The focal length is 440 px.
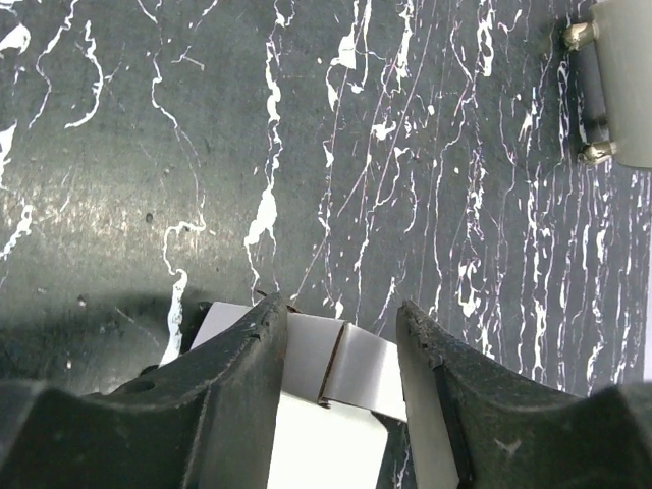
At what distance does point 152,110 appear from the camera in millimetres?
178

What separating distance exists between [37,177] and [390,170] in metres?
0.183

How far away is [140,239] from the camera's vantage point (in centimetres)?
17.5

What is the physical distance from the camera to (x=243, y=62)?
20.5cm

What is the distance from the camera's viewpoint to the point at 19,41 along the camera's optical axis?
0.493 feet

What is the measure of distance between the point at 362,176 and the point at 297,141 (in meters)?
0.048

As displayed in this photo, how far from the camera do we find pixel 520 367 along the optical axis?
15.09 inches

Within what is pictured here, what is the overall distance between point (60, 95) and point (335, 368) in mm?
134

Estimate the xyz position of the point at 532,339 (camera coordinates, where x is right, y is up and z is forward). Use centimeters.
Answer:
(19.3, -8.9, 40.0)

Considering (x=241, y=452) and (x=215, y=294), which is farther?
(x=215, y=294)

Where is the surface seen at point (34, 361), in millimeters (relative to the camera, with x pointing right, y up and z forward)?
(-99, -40, 152)

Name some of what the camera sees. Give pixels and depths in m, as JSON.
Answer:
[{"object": "paper box", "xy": [316, 358], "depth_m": 0.142}]

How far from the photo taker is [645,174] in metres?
0.663

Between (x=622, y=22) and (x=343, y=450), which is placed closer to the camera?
(x=343, y=450)

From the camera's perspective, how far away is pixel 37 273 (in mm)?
153

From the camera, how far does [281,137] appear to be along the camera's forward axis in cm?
21.8

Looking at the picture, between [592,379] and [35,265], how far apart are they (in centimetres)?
57.1

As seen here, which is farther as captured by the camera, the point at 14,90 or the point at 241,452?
the point at 14,90
